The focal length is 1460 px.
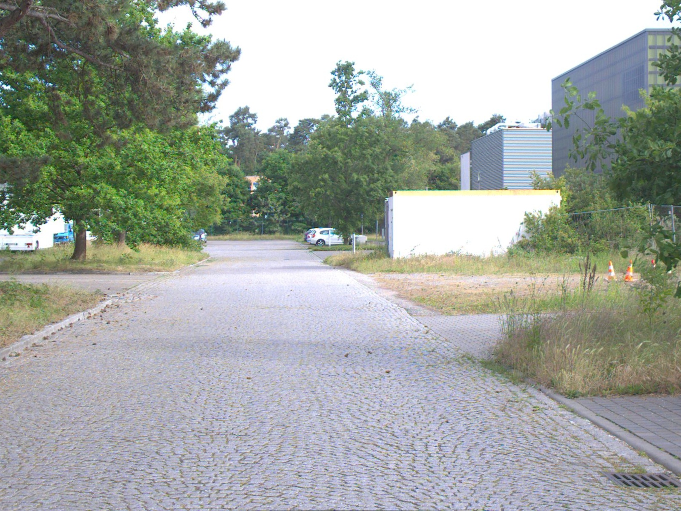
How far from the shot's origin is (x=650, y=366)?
1404cm

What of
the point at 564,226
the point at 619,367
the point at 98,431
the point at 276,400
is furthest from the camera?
the point at 564,226

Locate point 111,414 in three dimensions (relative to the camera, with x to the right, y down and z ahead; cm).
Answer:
(-190, 131, 1209)

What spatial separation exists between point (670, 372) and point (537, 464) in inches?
176

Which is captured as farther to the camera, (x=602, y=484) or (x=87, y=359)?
(x=87, y=359)

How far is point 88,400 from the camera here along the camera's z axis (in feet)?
43.2

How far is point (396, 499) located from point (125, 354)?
1007 centimetres

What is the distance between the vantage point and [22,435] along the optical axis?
11073 mm

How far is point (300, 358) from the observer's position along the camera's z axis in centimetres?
1728

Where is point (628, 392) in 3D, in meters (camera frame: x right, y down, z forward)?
(2.73, 1.29, 13.84)

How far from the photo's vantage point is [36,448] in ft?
34.0

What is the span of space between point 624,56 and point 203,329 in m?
55.9

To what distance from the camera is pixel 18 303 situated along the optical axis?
24.2 metres

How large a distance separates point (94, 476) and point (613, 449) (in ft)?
13.0

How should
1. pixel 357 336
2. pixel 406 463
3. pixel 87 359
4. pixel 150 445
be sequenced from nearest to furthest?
pixel 406 463 < pixel 150 445 < pixel 87 359 < pixel 357 336

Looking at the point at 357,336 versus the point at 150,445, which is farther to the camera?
the point at 357,336

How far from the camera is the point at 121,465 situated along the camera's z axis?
962 centimetres

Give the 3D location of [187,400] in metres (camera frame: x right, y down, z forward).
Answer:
(-1.37, 1.28, 12.99)

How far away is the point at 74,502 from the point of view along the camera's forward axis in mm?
8312

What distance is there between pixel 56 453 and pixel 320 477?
210 cm

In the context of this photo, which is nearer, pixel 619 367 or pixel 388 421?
pixel 388 421

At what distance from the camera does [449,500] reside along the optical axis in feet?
27.6

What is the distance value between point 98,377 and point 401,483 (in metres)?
7.02
